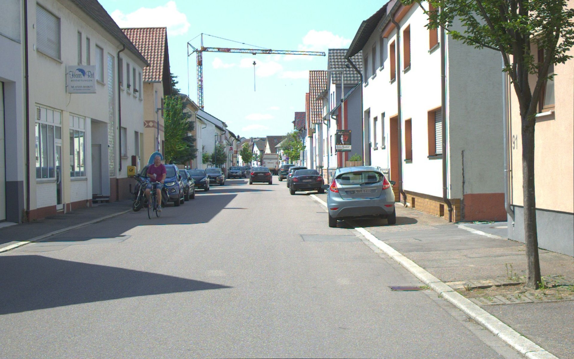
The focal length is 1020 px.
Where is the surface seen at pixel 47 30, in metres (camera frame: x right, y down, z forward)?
(-6.96, -4.23, 30.02)

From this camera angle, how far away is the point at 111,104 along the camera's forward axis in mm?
41069

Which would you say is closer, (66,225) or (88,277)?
(88,277)

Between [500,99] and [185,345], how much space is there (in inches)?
657

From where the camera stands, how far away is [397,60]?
37519mm

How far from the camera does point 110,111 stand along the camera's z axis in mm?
40833

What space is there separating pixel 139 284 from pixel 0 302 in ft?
6.52

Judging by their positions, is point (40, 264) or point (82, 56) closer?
point (40, 264)

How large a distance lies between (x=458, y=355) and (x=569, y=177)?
785 centimetres

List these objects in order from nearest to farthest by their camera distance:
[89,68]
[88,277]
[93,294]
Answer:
[93,294] < [88,277] < [89,68]

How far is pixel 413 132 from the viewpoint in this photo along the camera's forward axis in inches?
1307

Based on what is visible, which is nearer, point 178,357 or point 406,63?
point 178,357

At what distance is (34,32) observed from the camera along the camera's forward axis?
91.8 ft

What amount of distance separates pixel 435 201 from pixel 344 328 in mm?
19694

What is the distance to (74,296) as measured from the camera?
39.6 ft

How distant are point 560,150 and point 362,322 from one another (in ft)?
23.1

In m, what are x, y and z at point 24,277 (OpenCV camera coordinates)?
(-3.68, 1.42, 14.48)

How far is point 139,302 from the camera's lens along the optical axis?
1139 cm

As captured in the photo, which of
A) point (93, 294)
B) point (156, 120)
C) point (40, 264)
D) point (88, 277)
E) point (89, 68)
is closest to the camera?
point (93, 294)

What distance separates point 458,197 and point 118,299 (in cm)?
1394

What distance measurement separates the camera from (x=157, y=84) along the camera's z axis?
2358 inches

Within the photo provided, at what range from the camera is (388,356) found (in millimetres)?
8272

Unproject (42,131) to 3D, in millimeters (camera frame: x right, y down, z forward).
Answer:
(-6830, -1251, 28826)
